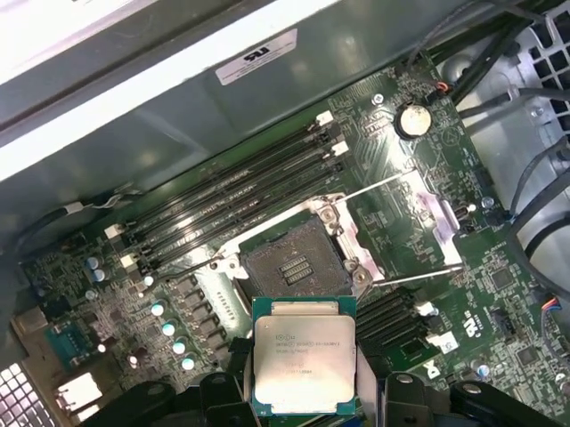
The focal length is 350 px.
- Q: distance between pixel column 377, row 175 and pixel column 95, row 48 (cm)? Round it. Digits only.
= 19
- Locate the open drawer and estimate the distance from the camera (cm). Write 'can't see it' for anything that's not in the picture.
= can't see it
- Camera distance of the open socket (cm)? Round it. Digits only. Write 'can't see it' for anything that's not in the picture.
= 23
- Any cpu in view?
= yes
